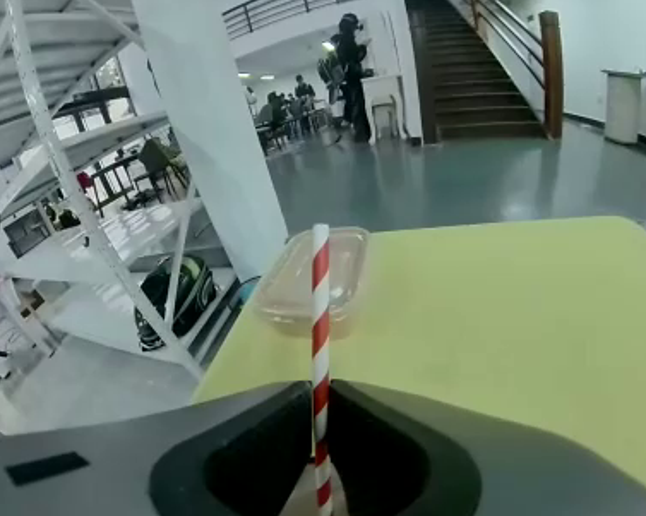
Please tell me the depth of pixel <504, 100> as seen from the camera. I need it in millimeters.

2469 millimeters

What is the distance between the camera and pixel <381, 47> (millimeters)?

2948 millimeters

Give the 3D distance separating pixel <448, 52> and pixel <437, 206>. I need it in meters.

3.496 meters

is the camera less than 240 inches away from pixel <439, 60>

yep

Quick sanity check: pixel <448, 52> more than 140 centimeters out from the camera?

yep

